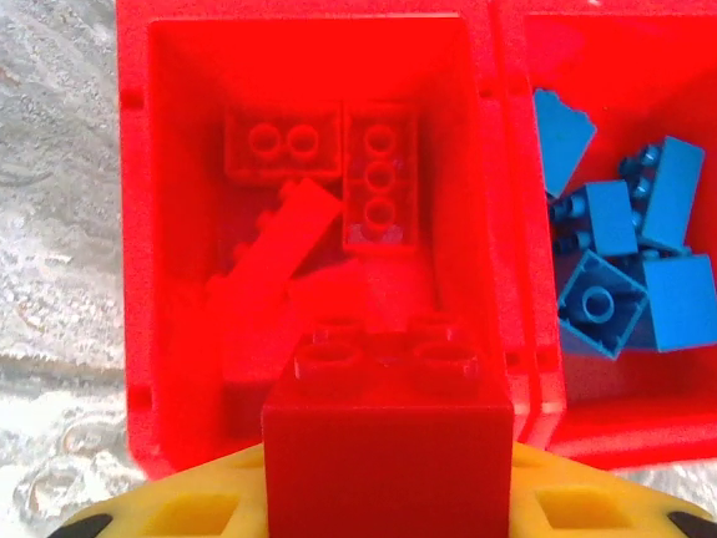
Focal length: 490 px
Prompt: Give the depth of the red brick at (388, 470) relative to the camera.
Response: Looks like 6.3 centimetres.

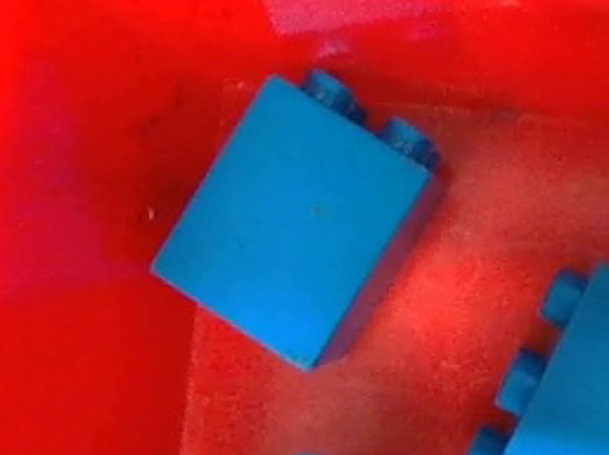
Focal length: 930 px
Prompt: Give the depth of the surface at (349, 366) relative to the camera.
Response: Looks like 18.1 centimetres.

